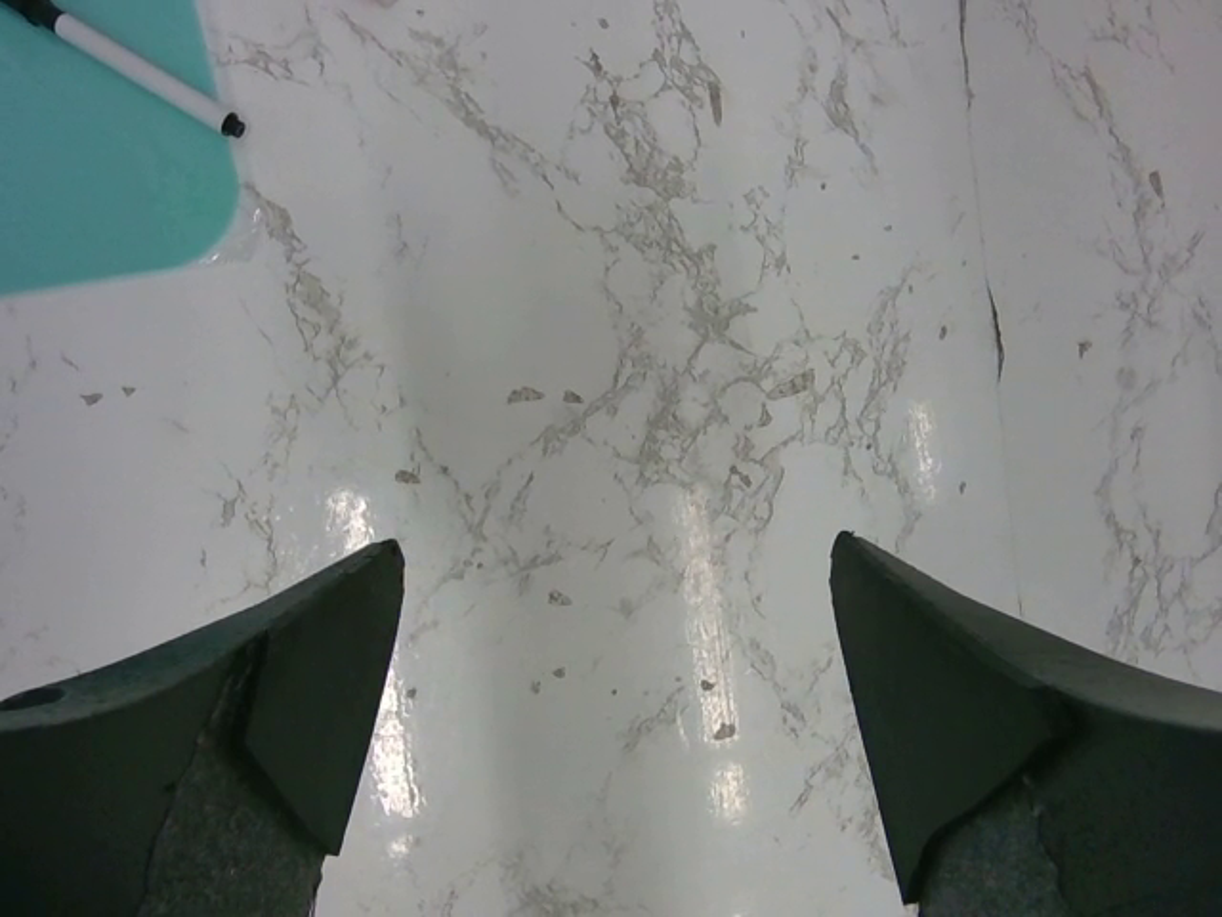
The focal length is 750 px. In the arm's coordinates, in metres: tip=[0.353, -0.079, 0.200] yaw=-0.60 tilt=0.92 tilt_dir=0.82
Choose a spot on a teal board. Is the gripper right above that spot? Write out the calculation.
Teal board: pixel (96, 172)
Where the gripper would land: (534, 512)
Offset right in the picture: about -0.175 m
Offset up in the picture: about 0.136 m
Picture right, in the arm's axes = (cos(yaw), sin(yaw)) = (cos(-0.60), sin(-0.60)) = (0.825, -0.565)
Picture up, in the arm's axes = (-sin(yaw), cos(yaw)) = (0.565, 0.825)
Move = offset right * picture right + offset up * picture up = -0.175 * (0.825, -0.565) + 0.136 * (0.565, 0.825) = (-0.068, 0.211) m
New position = tip + move = (0.353, -0.079) + (-0.068, 0.211) = (0.285, 0.132) m
Length of the move = sqrt((-0.068)^2 + 0.211^2) = 0.222 m
Lined up (within 0.02 m)? 0.222 >= 0.02, so no
